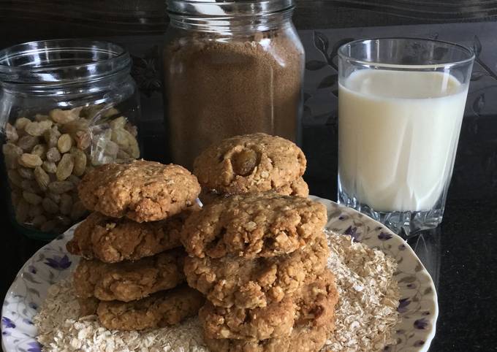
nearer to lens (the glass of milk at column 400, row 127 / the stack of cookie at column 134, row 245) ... The stack of cookie.
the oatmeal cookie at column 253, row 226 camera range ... 36.4 cm.
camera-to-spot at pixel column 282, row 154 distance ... 42.0 cm.
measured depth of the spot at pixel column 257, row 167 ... 41.2 cm.
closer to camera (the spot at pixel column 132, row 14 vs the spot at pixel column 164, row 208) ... The spot at pixel column 164, row 208.
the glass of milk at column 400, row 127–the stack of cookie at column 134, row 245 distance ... 16.1 cm.
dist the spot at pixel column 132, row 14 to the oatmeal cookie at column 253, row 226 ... 23.3 cm.
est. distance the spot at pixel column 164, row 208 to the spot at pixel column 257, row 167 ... 5.3 cm.
